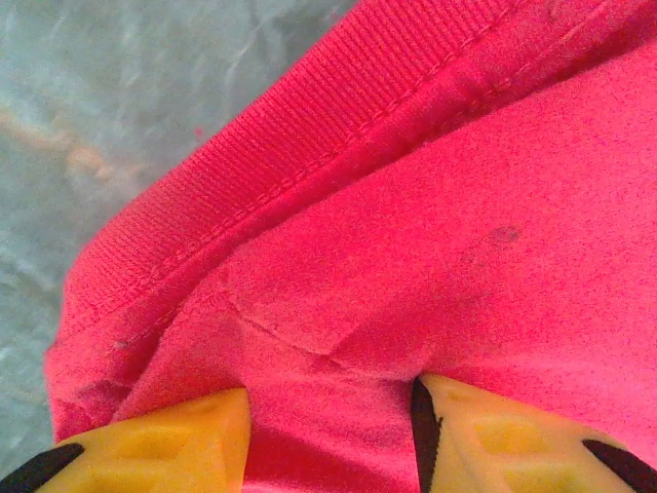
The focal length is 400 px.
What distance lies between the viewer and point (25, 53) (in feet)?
0.236

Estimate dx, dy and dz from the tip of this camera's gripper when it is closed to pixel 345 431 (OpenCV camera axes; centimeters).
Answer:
(0.4, 1.1, 0.7)

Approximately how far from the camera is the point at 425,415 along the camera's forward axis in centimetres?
8.0

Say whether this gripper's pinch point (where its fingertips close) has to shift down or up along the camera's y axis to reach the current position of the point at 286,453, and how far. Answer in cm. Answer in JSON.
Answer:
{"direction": "down", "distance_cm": 1.8}

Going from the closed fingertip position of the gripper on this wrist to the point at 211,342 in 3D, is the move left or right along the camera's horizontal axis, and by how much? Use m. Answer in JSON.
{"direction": "left", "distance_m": 0.024}

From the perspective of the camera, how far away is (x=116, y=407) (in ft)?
0.306

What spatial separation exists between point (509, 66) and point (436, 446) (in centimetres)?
6.8

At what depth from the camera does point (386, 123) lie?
0.070 metres

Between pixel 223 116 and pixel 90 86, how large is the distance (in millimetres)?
25

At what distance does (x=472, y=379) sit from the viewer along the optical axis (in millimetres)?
91

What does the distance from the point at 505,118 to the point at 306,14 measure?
38mm

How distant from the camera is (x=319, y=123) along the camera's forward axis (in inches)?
2.77

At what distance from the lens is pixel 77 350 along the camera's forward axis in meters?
0.088

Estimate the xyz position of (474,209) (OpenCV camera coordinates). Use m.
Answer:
(0.028, -0.007, 0.074)

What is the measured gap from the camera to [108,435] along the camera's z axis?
6.7cm

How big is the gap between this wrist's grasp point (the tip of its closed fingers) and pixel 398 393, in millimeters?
16

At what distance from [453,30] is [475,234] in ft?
0.117

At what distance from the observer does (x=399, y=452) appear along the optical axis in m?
0.104

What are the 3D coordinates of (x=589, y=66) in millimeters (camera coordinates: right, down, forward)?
(44, -30, 67)

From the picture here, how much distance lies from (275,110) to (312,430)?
7.6 cm

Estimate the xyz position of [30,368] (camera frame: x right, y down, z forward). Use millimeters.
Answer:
(-76, 31, 104)
